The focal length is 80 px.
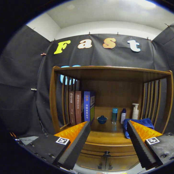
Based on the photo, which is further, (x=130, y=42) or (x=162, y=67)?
(x=130, y=42)

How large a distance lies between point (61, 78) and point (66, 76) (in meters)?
0.639

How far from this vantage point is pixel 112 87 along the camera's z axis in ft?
2.054

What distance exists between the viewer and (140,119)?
0.474 meters

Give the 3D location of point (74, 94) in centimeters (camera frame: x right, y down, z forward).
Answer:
(-8.1, 5.7, 51.0)

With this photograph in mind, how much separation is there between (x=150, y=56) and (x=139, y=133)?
1.197 m

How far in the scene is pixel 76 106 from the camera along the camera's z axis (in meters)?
0.507

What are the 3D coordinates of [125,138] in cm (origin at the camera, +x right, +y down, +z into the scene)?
(17.7, 30.7, 29.0)

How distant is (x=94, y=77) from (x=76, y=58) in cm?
71.9

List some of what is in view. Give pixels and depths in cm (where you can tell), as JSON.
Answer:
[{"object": "wooden cabinet", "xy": [111, 79]}, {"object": "blue cloth", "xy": [146, 122], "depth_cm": 32.0}, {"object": "teal bottle", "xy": [114, 116], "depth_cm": 50.2}, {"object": "drawer", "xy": [107, 147], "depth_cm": 24.8}, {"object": "small blue lidded bowl", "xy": [102, 119], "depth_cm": 50.4}, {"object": "white pump bottle", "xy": [135, 111], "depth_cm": 46.0}]

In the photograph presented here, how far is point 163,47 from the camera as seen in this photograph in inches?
23.00

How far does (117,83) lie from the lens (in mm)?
615

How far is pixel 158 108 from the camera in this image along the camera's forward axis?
0.272 metres

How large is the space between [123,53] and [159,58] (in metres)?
0.572

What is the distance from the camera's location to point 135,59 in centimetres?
82.2

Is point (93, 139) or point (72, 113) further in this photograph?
point (72, 113)

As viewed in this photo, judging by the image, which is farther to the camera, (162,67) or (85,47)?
(85,47)

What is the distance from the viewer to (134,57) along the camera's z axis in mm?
831
